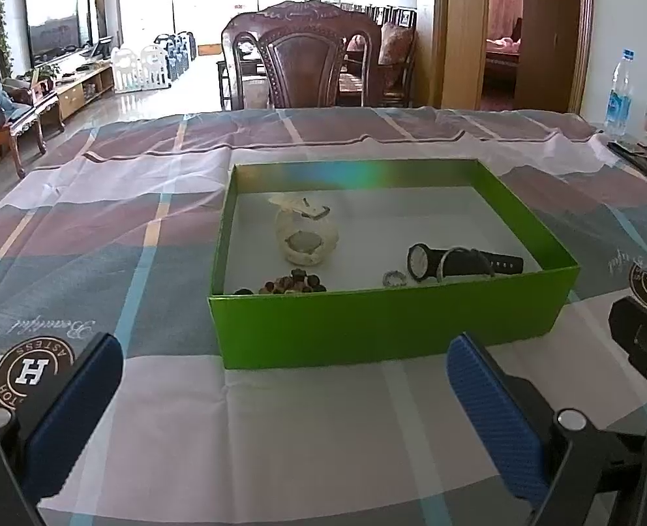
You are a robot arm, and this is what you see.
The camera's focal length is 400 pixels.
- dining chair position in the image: (x=302, y=67)
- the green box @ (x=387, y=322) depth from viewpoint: 263 mm
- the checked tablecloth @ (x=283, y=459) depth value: 227 mm
